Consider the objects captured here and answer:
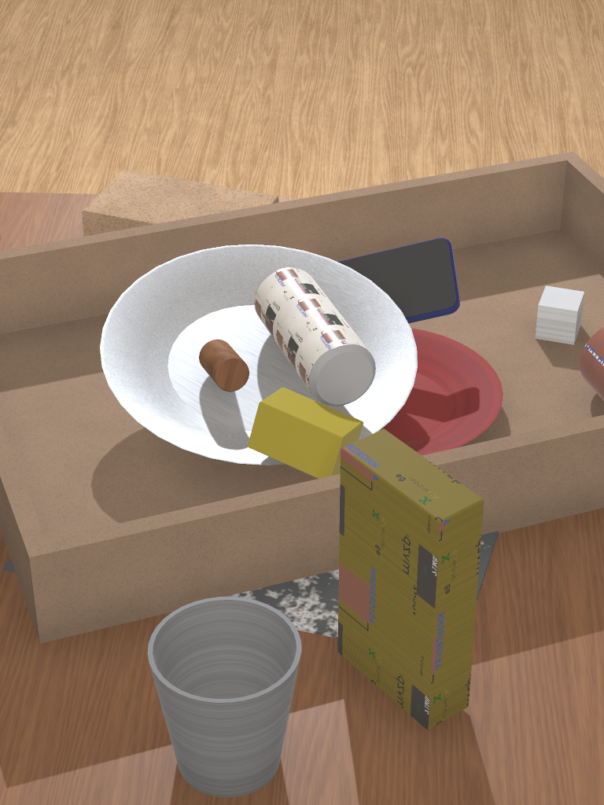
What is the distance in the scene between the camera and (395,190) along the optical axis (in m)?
1.500

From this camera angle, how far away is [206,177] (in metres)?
3.484

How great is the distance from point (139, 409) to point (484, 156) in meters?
2.409

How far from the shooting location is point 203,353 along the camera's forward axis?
130.5cm

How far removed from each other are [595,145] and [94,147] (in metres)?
1.069

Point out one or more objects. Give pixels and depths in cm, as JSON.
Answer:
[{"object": "cylinder", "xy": [224, 365], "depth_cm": 127.4}, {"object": "plate", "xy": [223, 309], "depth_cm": 137.4}]

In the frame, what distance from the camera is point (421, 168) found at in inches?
138.34

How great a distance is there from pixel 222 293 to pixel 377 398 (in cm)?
17.2

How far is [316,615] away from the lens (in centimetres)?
114.7

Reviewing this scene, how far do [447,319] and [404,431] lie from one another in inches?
7.00

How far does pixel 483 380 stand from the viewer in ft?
4.437

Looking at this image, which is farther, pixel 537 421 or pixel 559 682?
pixel 537 421

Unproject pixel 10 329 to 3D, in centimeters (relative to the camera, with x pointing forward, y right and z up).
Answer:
(144.0, -24.9, 6.2)

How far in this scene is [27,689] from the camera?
1.092 m

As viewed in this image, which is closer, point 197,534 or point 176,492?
point 197,534

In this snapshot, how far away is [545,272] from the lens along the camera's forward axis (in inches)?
59.94

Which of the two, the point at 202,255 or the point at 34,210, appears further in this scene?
the point at 34,210

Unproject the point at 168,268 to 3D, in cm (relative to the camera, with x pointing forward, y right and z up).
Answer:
(137.6, -10.9, 10.9)
